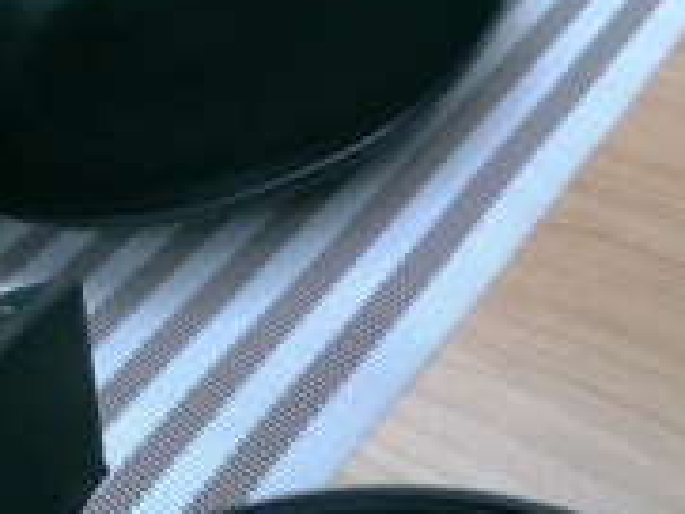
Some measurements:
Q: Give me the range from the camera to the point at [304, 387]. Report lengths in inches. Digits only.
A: 8.4
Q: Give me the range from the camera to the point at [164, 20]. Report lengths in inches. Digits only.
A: 12.6
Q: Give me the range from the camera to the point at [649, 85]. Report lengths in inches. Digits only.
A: 10.0
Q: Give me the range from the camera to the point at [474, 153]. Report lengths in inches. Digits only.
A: 9.9
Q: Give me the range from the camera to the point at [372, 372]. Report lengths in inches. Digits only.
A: 8.3
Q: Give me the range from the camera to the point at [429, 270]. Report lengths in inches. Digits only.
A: 9.0
